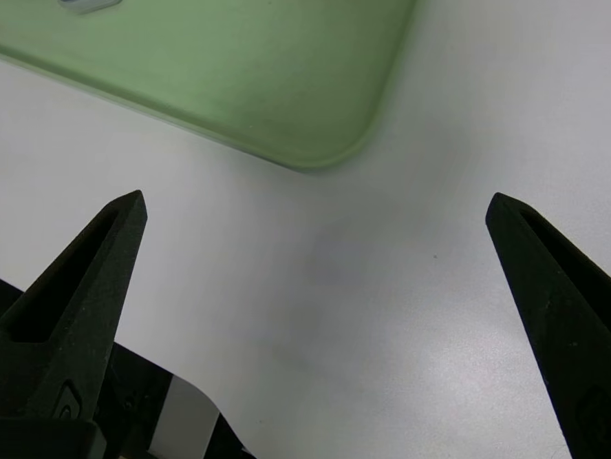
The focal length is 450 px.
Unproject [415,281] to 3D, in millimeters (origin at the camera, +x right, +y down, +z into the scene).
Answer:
(53, 25, 222)

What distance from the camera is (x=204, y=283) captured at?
0.822ft

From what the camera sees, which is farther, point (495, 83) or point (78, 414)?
point (495, 83)

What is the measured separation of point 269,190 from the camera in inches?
9.26

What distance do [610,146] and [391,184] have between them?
0.301 ft

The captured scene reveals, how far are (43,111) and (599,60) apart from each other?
0.966 feet

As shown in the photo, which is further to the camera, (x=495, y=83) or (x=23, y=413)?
(x=495, y=83)

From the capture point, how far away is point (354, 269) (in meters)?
0.23

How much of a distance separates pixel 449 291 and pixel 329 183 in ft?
0.26

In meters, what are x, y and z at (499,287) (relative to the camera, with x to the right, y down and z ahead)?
(0.090, 0.027, 0.213)

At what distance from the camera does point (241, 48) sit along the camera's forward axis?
0.752 ft

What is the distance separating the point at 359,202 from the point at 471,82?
0.07 m

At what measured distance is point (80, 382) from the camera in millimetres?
79

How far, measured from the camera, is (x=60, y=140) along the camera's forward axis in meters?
0.26

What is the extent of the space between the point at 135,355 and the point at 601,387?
374mm

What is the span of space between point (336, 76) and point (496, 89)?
0.07 metres

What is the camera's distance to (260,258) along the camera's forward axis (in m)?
0.24

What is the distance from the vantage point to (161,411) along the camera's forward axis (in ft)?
1.23

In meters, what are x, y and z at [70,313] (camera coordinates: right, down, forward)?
(-0.042, 0.015, 0.078)

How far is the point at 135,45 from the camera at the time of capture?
0.24 m

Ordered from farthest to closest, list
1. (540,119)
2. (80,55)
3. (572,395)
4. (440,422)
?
(80,55) > (440,422) > (540,119) > (572,395)

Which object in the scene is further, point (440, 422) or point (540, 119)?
point (440, 422)

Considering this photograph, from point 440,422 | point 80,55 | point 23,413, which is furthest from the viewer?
point 80,55
